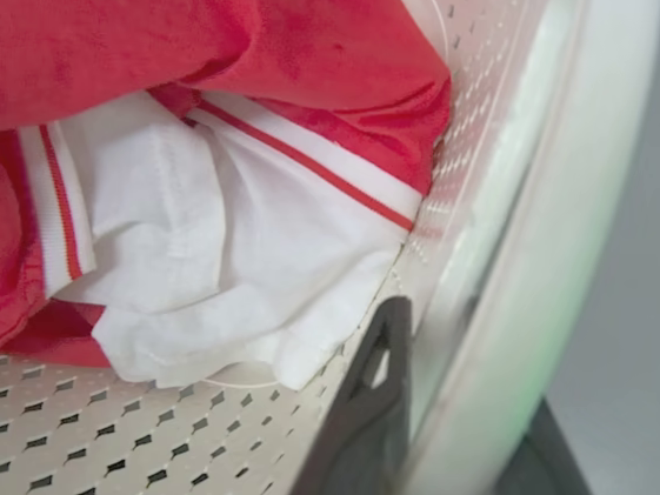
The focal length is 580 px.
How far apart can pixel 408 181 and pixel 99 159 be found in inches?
3.84

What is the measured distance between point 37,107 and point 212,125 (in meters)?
0.055

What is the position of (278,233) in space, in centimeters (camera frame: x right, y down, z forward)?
(-1.7, -0.5, 20.3)

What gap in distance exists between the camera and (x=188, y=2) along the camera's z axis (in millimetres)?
179

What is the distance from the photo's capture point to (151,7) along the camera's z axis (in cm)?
17.6

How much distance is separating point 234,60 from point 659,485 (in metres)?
0.354

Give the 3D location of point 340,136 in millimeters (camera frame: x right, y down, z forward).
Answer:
(4, -38, 206)

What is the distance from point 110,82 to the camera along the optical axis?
173 millimetres

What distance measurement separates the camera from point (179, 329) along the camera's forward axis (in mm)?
198

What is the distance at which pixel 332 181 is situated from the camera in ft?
0.672

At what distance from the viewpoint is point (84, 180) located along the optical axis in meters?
0.191

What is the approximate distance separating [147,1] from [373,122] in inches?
2.95

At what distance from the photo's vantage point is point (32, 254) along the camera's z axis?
0.617ft

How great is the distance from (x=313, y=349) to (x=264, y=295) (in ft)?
0.084

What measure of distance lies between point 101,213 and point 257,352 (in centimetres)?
6.6

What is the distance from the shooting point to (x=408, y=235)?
204 millimetres

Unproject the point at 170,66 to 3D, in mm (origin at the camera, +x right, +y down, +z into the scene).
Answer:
(-44, -51, 176)

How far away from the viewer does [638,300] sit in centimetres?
35.2
